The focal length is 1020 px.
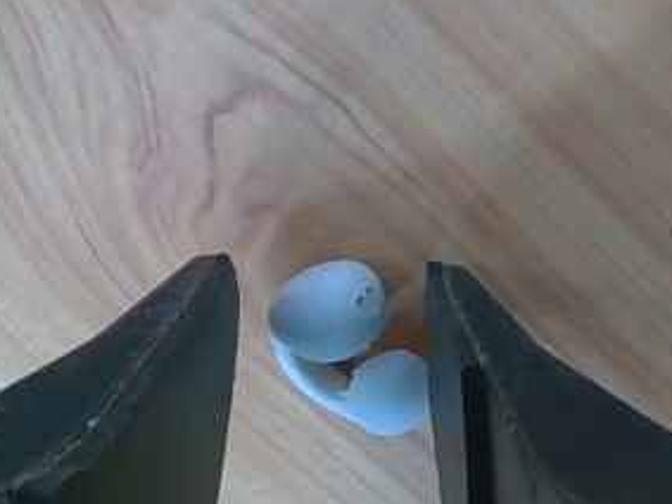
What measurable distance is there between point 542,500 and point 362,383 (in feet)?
0.309

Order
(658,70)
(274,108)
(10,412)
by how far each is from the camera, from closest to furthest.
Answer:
(10,412) → (658,70) → (274,108)

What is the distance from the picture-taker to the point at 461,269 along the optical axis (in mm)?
140

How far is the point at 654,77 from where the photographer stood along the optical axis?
0.131 m

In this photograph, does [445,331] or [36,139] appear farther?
[36,139]

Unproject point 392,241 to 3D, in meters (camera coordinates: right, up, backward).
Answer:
(0.009, 0.002, -0.153)

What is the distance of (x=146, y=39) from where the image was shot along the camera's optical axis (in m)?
0.154

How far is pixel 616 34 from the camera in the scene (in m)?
0.131

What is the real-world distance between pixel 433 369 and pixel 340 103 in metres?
0.040

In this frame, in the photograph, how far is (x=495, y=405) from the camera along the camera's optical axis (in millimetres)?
91

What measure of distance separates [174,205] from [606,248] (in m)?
0.067

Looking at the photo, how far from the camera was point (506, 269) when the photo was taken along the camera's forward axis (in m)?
0.148

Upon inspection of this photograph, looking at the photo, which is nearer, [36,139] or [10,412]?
[10,412]

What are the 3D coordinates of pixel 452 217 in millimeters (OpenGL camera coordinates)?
(17, 5, -148)

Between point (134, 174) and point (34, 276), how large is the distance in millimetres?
29

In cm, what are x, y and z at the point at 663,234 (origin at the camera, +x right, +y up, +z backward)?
(4.5, 0.3, -13.9)

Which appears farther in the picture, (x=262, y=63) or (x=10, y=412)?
(x=262, y=63)

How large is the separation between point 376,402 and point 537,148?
4.6 cm

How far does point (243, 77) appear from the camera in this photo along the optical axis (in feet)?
0.496

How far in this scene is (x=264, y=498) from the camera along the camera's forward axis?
0.179m

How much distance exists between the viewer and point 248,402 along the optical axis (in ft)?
0.567

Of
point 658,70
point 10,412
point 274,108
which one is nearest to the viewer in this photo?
point 10,412

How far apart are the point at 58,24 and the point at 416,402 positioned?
0.265 feet
